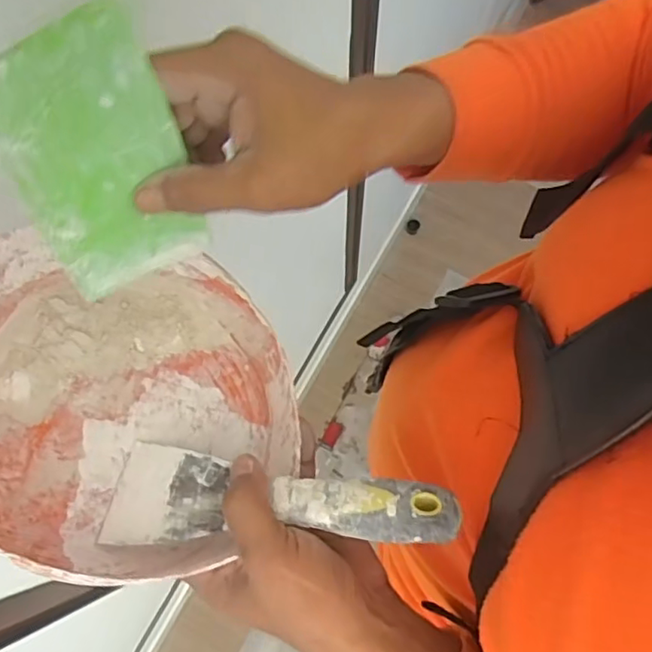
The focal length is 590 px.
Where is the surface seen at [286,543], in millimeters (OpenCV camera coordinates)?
(-20, 108, 297)

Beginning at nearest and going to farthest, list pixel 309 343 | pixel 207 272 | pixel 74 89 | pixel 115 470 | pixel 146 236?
pixel 74 89
pixel 146 236
pixel 115 470
pixel 207 272
pixel 309 343

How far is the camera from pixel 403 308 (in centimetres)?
256.4

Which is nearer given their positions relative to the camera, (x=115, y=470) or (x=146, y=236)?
(x=146, y=236)

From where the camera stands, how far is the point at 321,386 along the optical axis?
2.566 metres

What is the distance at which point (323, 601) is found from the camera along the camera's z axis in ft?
0.965

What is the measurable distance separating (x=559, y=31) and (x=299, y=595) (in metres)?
0.339

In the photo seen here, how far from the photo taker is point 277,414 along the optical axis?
379 millimetres

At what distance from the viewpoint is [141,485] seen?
0.341 meters

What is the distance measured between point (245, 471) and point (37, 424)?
0.133 meters

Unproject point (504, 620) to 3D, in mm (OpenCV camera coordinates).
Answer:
(76, 125, 256)

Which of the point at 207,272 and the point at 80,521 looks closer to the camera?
the point at 80,521

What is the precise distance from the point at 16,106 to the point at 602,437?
25.7 cm

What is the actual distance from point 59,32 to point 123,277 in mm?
140

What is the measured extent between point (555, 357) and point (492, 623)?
12.1cm

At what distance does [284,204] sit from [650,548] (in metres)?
0.202

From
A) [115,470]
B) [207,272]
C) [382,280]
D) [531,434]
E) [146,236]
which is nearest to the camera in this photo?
[531,434]

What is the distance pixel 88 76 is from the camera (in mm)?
232

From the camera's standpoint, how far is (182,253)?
33.5 cm

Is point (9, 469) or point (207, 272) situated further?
point (207, 272)

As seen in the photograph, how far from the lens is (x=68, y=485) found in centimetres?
33.7

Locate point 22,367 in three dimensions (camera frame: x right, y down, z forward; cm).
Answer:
(-18.4, 2.5, 35.8)

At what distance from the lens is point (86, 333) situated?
0.380m
